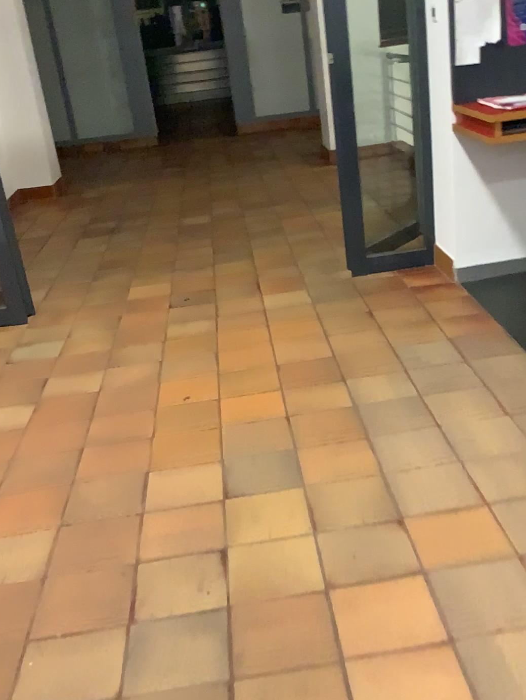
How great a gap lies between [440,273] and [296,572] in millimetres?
2507

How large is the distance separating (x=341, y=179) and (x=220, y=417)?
1733 mm

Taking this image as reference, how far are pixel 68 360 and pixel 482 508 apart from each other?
2.16 meters

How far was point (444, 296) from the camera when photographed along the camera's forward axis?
3.94 metres

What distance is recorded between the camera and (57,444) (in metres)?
2.99

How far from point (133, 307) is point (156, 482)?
1.84m

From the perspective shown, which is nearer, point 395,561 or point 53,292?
point 395,561

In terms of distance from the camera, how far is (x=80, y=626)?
6.72 feet

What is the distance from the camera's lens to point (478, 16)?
3.63 meters

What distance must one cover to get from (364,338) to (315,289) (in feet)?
2.55

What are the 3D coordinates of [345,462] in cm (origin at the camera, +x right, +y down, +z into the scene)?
(27, 37, 262)

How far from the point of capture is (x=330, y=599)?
6.61 ft

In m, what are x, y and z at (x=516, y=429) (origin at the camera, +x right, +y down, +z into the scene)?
(0.85, 0.27, 2.67)

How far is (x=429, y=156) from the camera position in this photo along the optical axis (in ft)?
13.7

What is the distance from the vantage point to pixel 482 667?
68.5 inches

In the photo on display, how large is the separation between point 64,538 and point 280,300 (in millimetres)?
2061

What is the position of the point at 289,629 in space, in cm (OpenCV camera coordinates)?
(6, 67, 194)

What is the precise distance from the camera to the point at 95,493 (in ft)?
8.63

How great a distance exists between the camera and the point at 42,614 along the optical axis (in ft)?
6.92
